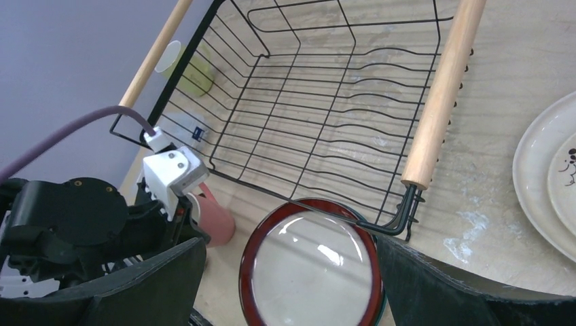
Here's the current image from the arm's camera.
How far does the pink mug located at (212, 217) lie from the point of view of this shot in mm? about 455 mm
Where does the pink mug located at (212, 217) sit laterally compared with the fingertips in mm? 119 mm to the left
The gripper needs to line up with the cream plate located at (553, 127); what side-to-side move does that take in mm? 289 mm to the right
